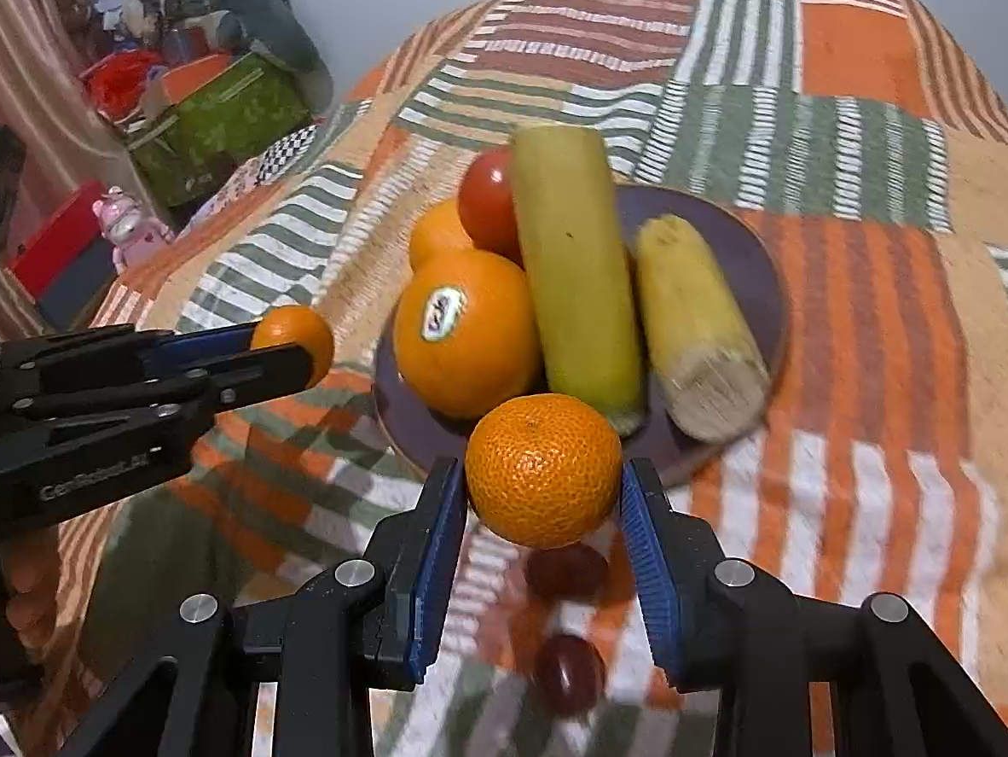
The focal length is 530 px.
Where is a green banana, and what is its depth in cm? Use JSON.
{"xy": [576, 267], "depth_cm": 17.6}
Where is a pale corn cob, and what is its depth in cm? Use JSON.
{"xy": [695, 327], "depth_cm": 16.3}
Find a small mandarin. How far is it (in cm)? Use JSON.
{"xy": [292, 331], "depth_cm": 18.1}
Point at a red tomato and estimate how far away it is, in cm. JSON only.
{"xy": [486, 204], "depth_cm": 20.8}
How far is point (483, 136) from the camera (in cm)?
37.3
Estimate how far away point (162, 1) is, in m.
1.029
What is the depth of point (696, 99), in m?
0.359
